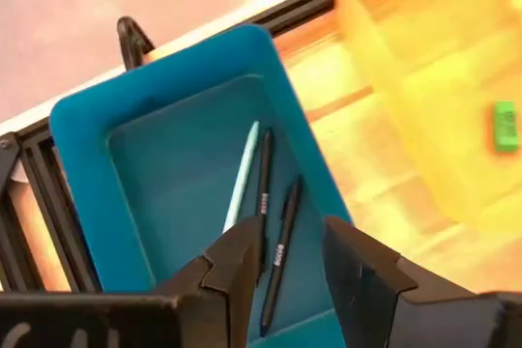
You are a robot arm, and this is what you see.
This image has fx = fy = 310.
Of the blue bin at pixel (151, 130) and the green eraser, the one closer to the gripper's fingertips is the blue bin.
